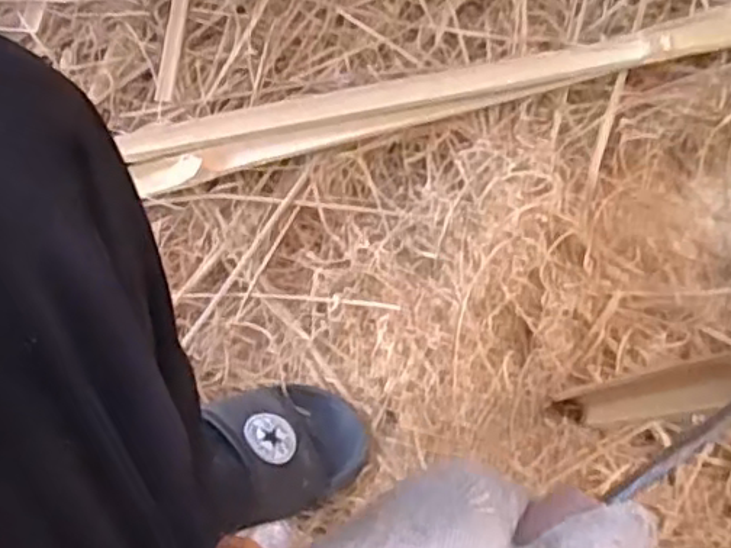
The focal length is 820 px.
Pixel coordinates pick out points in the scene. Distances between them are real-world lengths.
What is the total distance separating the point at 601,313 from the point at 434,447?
0.580 ft

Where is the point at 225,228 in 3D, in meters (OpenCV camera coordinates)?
(-0.129, -0.043, 0.734)

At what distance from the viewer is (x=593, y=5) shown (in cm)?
78.2

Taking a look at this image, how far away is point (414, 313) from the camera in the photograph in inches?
28.37

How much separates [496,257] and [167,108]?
0.334 meters

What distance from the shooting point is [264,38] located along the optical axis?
2.547ft

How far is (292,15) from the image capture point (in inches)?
30.81

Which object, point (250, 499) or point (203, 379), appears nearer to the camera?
point (250, 499)

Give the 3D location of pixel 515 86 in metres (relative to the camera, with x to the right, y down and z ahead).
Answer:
(0.132, -0.170, 0.735)

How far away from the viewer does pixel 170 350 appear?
424 mm

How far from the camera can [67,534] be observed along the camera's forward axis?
0.855 ft

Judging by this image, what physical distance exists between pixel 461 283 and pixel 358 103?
0.186 metres

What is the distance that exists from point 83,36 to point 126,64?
0.165 ft

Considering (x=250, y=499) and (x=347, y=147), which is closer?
(x=250, y=499)

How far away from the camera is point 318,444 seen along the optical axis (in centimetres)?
69.7

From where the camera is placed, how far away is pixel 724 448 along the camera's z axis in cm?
68.7

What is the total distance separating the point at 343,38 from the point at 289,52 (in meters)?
0.055

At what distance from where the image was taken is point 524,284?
2.260ft

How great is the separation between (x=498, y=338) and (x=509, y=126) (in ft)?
0.629

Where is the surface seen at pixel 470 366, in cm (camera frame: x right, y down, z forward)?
(8.4, 7.3, 69.8)
